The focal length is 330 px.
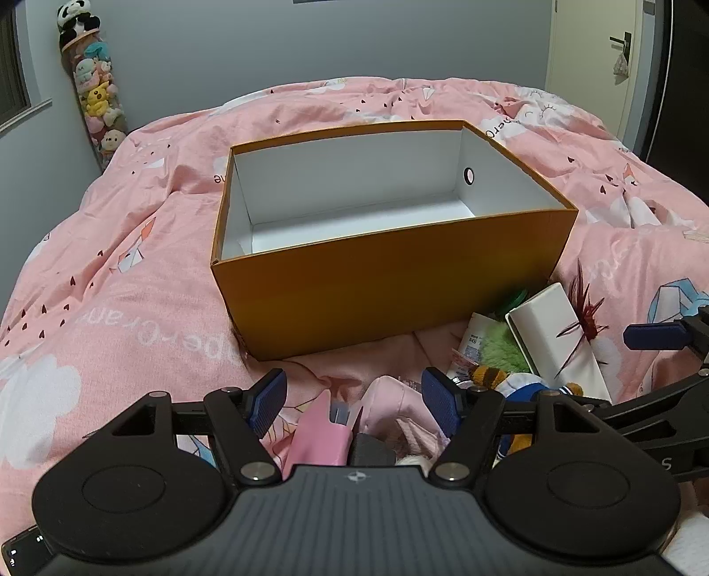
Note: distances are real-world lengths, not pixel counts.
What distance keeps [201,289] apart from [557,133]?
76.3 cm

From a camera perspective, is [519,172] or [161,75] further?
[161,75]

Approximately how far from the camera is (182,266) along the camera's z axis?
0.286 m

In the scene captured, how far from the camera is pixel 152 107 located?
157.0 cm

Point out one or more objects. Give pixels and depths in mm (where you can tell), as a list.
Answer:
- pink bedspread (111, 275)
- open orange box (390, 275): 239 mm
- door (621, 58)

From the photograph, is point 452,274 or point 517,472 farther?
point 452,274

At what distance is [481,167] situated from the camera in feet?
1.212

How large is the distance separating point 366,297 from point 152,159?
2.376 feet

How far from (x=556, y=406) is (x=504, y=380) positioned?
0.159 metres

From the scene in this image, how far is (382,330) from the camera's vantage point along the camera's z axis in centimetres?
28.6

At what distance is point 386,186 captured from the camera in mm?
425

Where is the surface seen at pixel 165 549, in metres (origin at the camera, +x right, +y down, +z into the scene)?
(-0.030, 0.040, 0.034)

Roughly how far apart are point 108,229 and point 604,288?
69.4 cm

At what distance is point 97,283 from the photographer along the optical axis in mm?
394

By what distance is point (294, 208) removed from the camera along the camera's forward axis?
0.417 meters

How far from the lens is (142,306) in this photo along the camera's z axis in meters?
0.228

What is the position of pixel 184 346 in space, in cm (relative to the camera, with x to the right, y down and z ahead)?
(-12.7, 3.7, 22.0)

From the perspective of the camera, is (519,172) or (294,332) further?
(519,172)
